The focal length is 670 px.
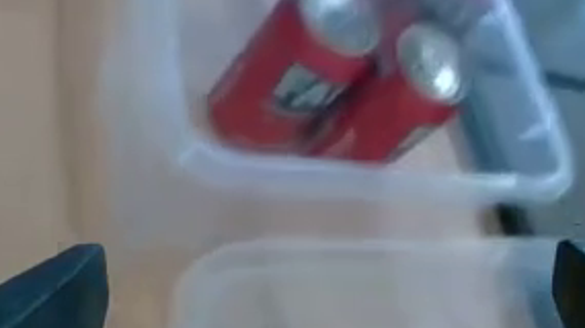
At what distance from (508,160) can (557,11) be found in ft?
8.208

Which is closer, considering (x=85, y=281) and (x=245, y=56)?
(x=85, y=281)

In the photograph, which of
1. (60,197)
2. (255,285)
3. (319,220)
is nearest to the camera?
(60,197)

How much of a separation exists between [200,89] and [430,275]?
0.218 meters

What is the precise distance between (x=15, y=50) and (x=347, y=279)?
26.3 cm

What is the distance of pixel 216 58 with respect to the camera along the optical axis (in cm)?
49.2

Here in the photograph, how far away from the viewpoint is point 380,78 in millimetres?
414

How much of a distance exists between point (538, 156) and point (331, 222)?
0.494 ft

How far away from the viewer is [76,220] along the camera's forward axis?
38.1 cm

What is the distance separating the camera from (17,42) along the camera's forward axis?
0.414 metres

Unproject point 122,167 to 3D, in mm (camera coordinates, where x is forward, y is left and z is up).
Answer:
(411, 105, -2)

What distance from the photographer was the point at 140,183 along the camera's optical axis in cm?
41.3

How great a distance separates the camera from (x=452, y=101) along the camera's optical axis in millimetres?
404

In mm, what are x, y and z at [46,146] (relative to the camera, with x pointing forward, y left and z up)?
(392, 145, 10)

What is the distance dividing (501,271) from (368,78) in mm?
219

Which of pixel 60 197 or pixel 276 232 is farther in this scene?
pixel 276 232

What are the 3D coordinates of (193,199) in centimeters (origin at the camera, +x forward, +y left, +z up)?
(42.6, 6.3, -2.3)

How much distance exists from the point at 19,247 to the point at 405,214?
0.283 meters

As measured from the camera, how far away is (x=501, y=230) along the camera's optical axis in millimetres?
565

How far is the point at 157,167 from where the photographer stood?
1.392 ft

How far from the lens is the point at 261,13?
0.539m

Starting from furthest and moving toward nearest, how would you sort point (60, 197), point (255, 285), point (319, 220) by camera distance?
1. point (319, 220)
2. point (255, 285)
3. point (60, 197)

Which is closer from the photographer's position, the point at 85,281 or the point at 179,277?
the point at 85,281
